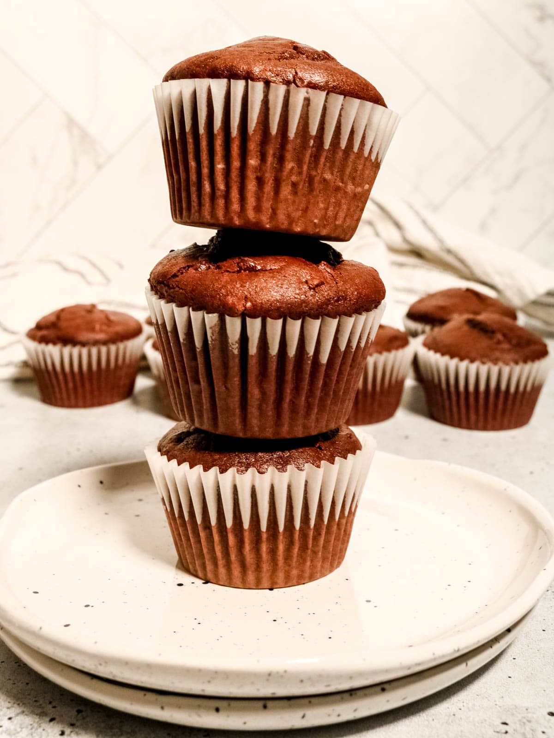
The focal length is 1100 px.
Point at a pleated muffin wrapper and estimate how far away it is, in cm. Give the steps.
Position in the image: (269, 154)
Edge pixels: (162, 143), (377, 168)
Span in the image = √((377 − 162)² + (168 − 143)²) = 216 px
Actual span ≈ 6.1 cm
Depth = focal length × actual span / span in the image = 1100 × 6.1 / 216 = 31.1 cm
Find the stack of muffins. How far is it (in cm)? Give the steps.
Position in the image: (264, 310)
Edge pixels: (257, 586), (272, 37)
Span in the image = √((272 − 257)² + (586 − 37)²) = 549 px
Actual span ≈ 16.0 cm
Depth = focal length × actual span / span in the image = 1100 × 16.0 / 549 = 32.1 cm
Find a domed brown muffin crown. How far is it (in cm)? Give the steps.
Position in the image: (267, 280)
Edge pixels: (151, 276), (384, 287)
Span in the image = √((384 − 151)² + (287 − 276)²) = 233 px
Actual span ≈ 6.6 cm
Depth = focal length × actual span / span in the image = 1100 × 6.6 / 233 = 31.2 cm
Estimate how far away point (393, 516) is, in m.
0.371
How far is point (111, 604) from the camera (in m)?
0.307
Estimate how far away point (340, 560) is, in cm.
34.0
